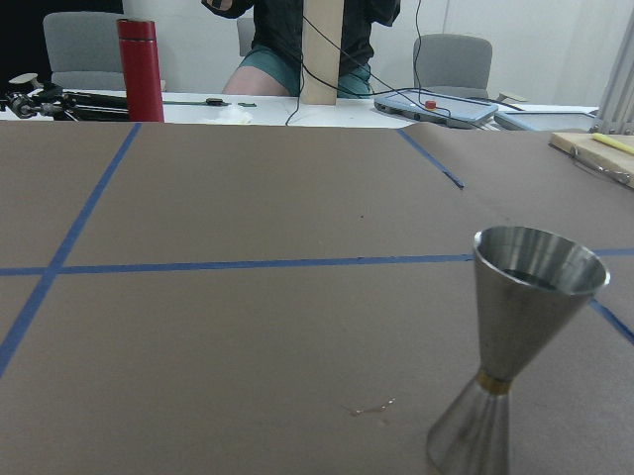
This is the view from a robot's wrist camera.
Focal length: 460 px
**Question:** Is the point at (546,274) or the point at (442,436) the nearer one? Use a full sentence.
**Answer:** The nearer to the camera, of the point at (546,274) and the point at (442,436), is the point at (546,274).

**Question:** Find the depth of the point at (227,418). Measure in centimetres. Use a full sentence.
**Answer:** The distance from the camera to the point at (227,418) comes out to 24.4 centimeters.

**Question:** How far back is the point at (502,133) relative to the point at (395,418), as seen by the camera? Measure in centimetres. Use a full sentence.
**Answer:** The extra depth of the point at (502,133) over the point at (395,418) is 52.5 centimeters.

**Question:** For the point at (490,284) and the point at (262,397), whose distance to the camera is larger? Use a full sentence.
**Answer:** Of the two, the point at (490,284) and the point at (262,397), the farther is the point at (262,397).

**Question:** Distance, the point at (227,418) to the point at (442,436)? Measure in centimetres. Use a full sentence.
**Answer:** From the point at (227,418) to the point at (442,436) it is 11.1 centimeters.

